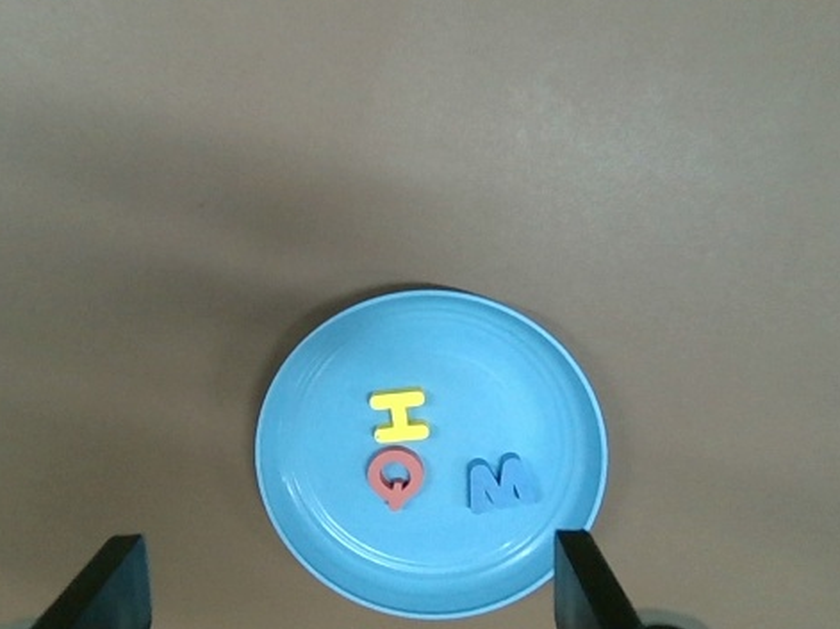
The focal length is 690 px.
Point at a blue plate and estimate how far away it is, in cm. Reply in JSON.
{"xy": [443, 537], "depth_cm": 41.2}
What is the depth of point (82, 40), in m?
0.381
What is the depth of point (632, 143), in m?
0.373
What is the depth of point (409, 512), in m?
0.411
